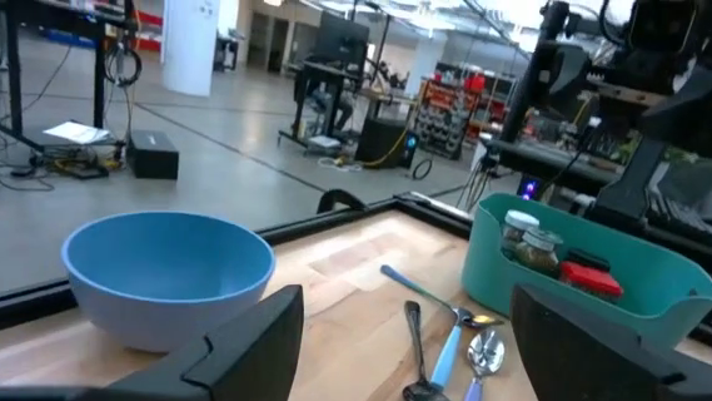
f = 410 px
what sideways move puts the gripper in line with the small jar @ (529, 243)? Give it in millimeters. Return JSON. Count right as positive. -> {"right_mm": 179}
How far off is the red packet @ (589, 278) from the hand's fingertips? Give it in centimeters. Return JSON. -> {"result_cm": 43.4}
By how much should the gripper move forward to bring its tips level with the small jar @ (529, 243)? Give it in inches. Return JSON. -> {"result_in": 14.2}
